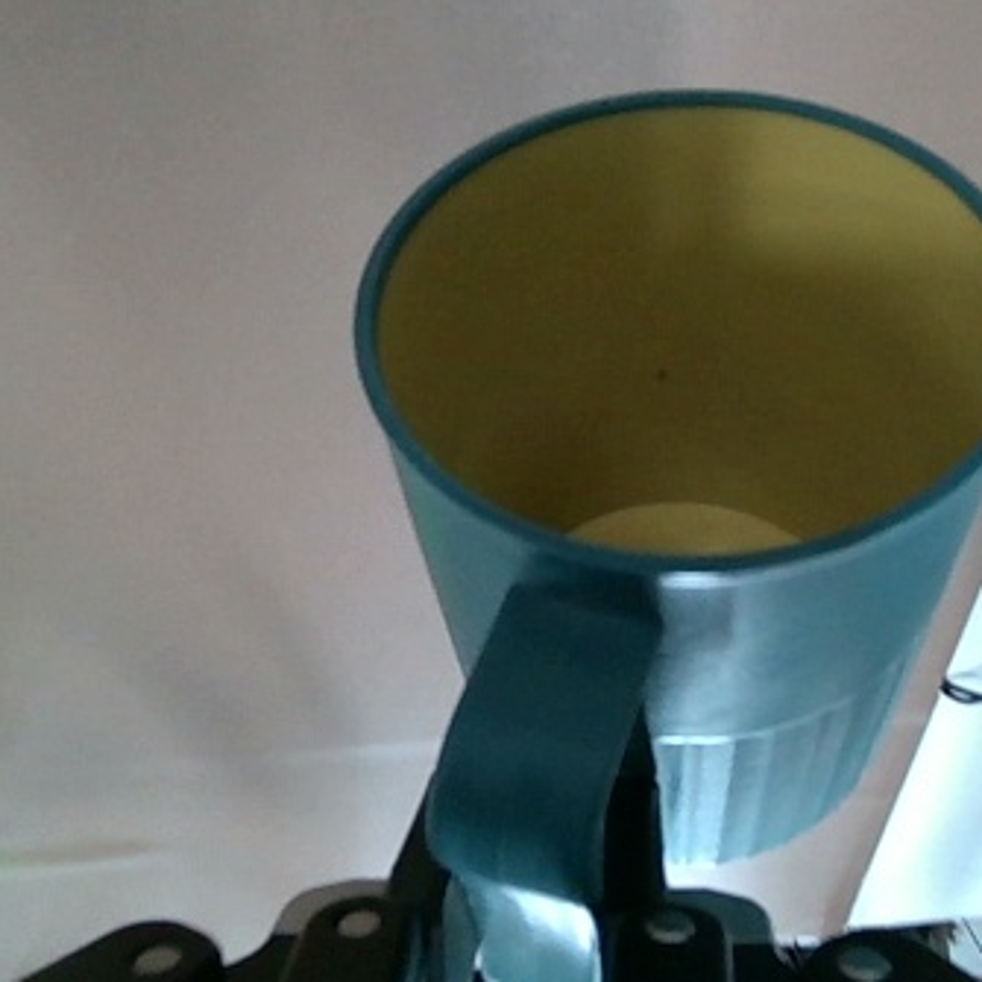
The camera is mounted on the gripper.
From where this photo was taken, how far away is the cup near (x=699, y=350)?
19.1 cm
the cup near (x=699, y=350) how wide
6.7 cm
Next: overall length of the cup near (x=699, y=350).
11.4 cm
